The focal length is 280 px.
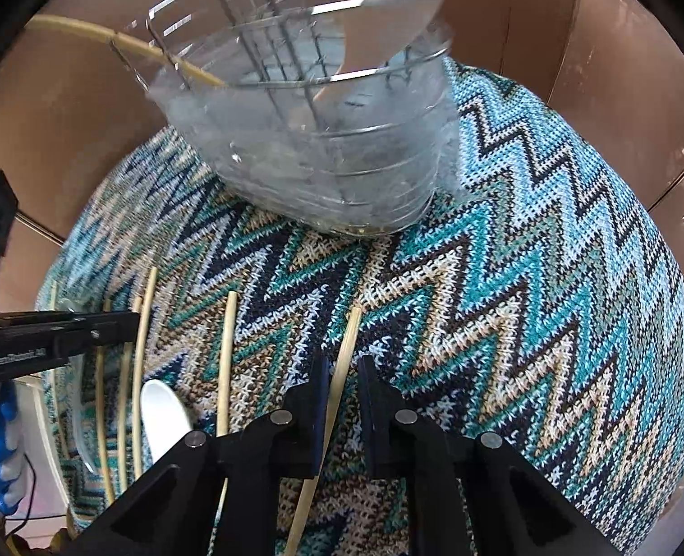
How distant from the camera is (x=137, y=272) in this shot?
16.5 centimetres

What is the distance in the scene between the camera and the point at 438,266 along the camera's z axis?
13.3cm

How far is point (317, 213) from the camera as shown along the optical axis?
0.429ft

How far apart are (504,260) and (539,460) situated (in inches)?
4.19

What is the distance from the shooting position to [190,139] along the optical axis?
11.6 centimetres

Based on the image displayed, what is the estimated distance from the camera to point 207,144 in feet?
0.370

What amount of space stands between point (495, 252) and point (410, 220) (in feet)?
0.162

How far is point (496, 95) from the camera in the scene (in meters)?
0.172

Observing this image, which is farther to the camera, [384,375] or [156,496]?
[384,375]

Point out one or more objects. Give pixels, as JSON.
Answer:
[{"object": "wire rack", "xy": [318, 135]}]

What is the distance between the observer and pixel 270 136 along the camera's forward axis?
8.8cm

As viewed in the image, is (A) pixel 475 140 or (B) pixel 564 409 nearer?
(B) pixel 564 409

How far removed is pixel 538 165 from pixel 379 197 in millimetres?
136

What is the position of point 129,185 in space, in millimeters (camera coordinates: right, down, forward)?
(-214, -97, 208)

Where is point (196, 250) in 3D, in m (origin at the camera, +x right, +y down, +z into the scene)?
(-0.092, -0.018, 0.160)

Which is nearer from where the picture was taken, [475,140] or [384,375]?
[384,375]

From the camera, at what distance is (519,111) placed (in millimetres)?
164

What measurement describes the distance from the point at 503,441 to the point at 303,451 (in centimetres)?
5.8
